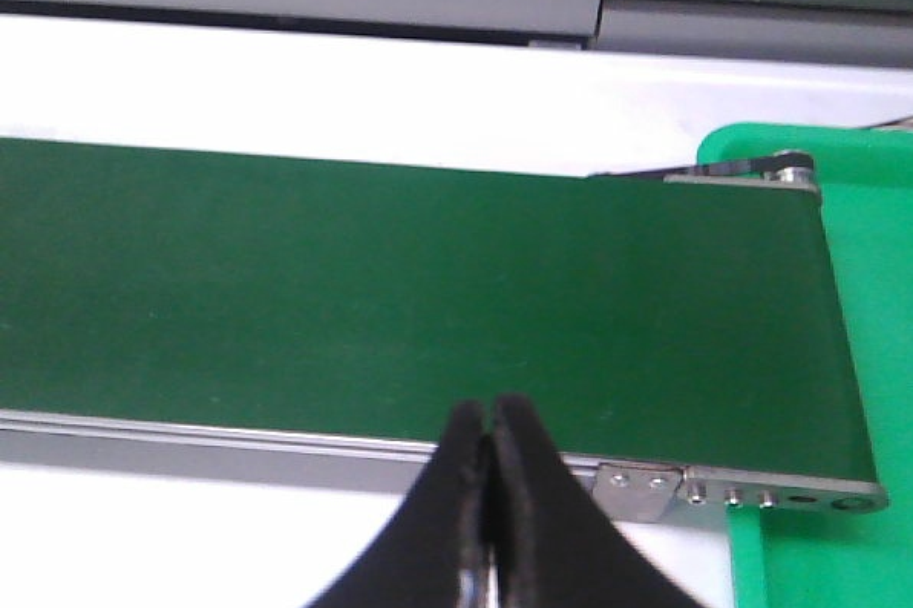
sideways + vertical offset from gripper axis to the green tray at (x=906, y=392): right: 21 cm and down: 14 cm
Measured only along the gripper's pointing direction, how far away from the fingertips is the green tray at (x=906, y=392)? around 25 cm
